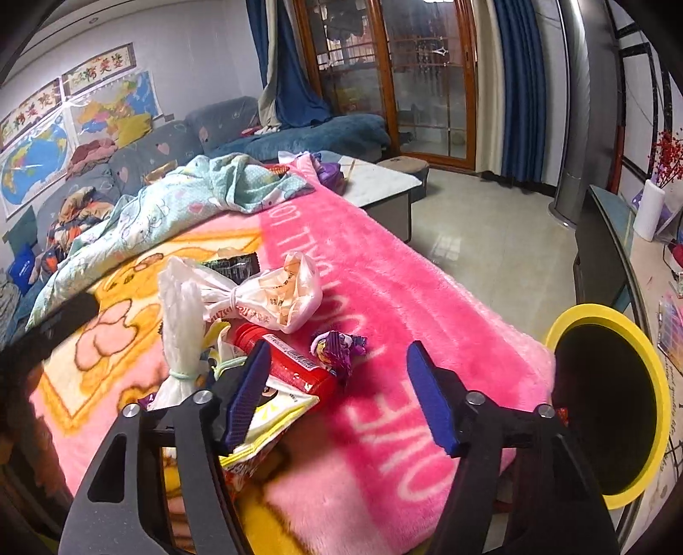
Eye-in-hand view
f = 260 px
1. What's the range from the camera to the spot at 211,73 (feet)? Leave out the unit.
7.0
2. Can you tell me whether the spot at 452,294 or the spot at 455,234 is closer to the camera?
spot at 452,294
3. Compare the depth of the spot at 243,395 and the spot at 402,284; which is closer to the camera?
spot at 243,395
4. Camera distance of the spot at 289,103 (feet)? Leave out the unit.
6.8
